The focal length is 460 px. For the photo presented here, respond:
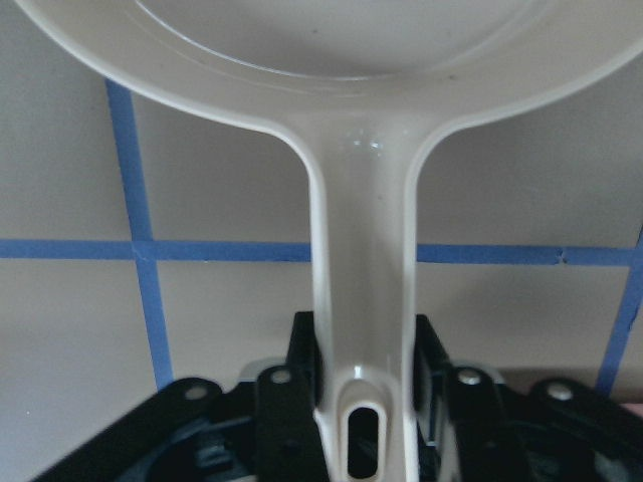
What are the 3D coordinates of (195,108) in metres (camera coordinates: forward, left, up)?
(0.152, 0.043, 0.043)

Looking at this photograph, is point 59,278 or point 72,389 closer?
point 59,278

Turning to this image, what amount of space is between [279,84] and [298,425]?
12.9cm

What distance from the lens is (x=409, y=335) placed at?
139mm

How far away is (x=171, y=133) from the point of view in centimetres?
20.3

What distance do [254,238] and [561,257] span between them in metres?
0.146

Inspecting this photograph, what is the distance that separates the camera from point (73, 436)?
0.852 feet

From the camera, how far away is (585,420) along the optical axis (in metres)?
0.094

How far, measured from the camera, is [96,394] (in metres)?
0.249

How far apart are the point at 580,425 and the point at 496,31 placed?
0.442ft

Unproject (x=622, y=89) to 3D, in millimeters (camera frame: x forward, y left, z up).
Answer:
(195, -125, 63)

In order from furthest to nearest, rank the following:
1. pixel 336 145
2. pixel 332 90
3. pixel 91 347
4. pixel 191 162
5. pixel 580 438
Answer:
pixel 91 347, pixel 191 162, pixel 332 90, pixel 336 145, pixel 580 438

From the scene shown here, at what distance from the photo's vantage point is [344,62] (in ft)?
0.582

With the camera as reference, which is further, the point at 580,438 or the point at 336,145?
the point at 336,145

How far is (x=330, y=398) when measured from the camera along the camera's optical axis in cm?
14.1

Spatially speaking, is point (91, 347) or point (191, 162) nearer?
point (191, 162)

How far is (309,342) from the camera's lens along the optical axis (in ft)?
0.433

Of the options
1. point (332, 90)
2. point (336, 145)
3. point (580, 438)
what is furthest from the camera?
point (332, 90)

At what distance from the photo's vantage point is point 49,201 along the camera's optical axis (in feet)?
0.698

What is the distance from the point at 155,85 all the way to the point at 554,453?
0.149m

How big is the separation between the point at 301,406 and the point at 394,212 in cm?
7.2

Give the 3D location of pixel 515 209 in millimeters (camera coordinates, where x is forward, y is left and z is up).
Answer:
(214, -87, 14)

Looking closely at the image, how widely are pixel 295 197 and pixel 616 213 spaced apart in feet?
0.486
